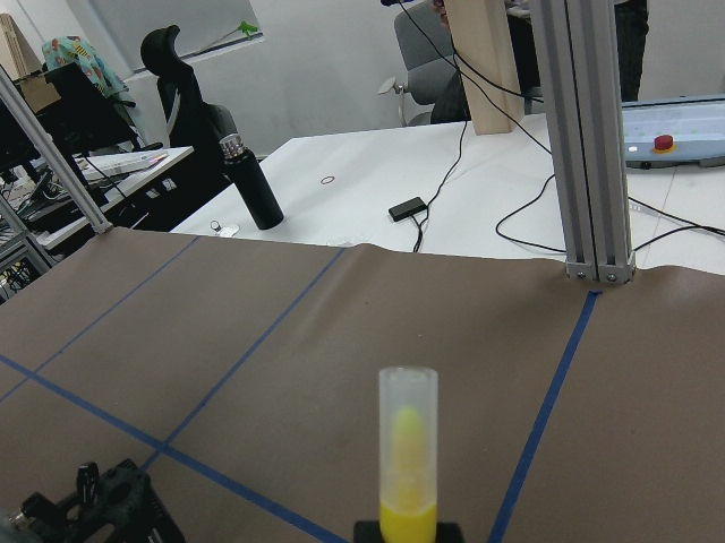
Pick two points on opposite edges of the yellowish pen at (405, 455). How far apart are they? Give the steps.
Actual size ≈ 1.6 cm
Edges: (380, 455), (436, 455)
Apparent size = 436 − 380 = 56 px
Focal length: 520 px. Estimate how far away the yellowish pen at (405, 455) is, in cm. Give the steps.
Depth = focal length × actual size / apparent size = 520 × 1.6 / 56 = 14.9 cm
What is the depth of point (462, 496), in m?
0.447
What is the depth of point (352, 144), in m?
1.537
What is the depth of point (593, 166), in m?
0.509
